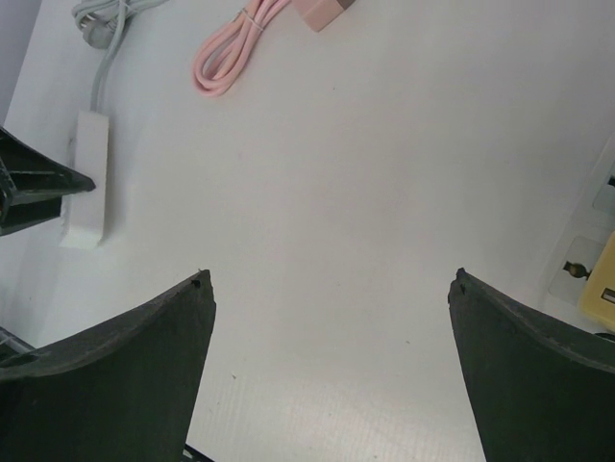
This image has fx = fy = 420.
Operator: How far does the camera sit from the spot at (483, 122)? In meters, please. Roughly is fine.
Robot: 0.27 m
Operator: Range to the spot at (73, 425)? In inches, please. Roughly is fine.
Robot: 3 in
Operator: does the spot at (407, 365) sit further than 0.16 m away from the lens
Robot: yes
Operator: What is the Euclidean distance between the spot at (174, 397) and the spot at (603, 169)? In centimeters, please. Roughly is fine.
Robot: 22 cm
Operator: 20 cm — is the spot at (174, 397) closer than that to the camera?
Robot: yes
